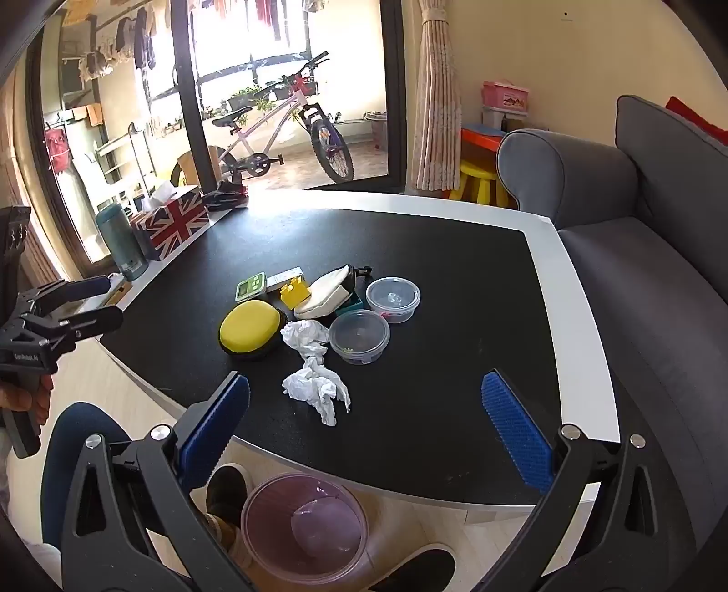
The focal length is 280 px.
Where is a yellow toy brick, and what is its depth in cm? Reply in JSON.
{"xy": [294, 293], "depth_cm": 31.6}
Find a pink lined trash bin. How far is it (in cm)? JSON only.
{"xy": [304, 527], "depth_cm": 45.0}
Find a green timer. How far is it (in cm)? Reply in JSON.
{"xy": [251, 288], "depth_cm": 35.3}
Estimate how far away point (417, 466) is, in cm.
19.4
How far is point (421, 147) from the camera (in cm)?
126.5
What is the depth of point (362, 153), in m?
2.361
